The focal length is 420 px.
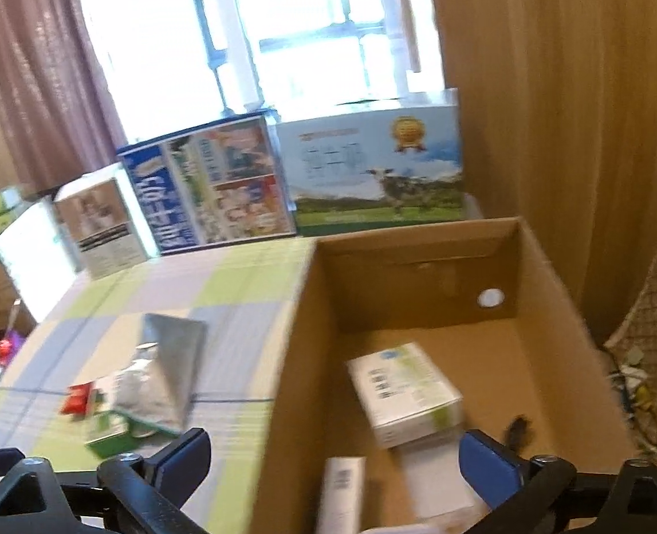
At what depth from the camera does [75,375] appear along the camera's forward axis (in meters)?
0.540

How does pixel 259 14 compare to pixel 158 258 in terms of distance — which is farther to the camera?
pixel 259 14

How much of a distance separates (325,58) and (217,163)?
2628 millimetres

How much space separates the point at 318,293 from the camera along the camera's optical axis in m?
0.422

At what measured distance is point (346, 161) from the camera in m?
0.636

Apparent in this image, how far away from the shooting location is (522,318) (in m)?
0.432

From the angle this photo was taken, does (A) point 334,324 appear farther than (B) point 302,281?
Yes

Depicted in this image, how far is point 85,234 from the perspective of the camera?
0.724 metres

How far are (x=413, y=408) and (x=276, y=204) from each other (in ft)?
1.520

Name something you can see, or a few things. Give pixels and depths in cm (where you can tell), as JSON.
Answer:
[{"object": "black cable", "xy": [518, 431]}, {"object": "long white packet", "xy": [338, 502], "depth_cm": 28.1}]

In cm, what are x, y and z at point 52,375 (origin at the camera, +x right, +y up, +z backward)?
(-43.0, -15.2, -55.2)

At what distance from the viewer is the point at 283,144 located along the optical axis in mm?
643

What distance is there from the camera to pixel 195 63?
9.194 feet

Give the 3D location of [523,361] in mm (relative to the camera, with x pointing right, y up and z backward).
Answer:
(205, -94, -411)

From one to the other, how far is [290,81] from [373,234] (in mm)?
2906

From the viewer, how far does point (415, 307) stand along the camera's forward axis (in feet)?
1.538

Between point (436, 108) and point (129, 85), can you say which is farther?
point (129, 85)

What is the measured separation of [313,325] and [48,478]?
1.069ft
